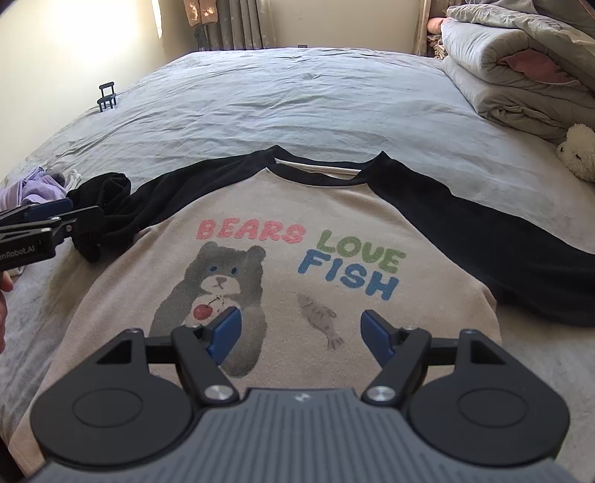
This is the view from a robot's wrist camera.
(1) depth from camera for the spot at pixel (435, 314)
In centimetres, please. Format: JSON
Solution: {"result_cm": 18.9}
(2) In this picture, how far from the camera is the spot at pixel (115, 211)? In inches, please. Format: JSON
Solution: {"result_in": 10.6}
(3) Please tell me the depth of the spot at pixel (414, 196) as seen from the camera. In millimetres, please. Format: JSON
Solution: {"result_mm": 286}
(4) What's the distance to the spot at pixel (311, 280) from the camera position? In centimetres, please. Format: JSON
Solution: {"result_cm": 22.1}
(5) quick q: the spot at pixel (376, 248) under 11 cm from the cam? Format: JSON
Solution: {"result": false}
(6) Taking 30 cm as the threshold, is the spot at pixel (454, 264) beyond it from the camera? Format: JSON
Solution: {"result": false}
